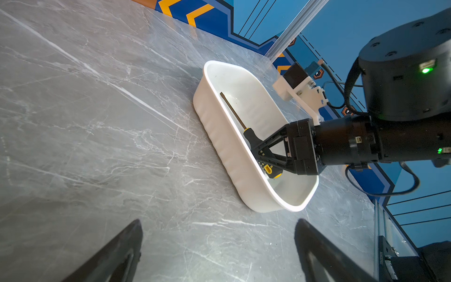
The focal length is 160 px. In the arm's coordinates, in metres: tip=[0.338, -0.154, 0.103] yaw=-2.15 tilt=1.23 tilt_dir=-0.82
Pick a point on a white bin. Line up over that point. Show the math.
White bin: at (266, 194)
Going straight down, the gripper lands at: (167, 249)
Error right in the image ≈ 0.094 m
Error up in the image ≈ 0.052 m
Image right, in the arm's axes = (cos(yaw), sin(yaw)) = (cos(-2.15), sin(-2.15)) = (-0.547, -0.837)
Image up, in the arm's axes = (-sin(yaw), cos(yaw)) = (0.837, -0.547)
Move = error right × image right + error up × image up = 0.094 × (-0.547, -0.837) + 0.052 × (0.837, -0.547) = (-0.008, -0.107) m
Goal = tip + move = (0.338, -0.154) + (-0.008, -0.107) = (0.330, -0.261) m
Distance to move = √((-0.008)² + (-0.107)²) = 0.107 m
Already lined up (within 0.02 m)? 0.107 ≥ 0.02, so no
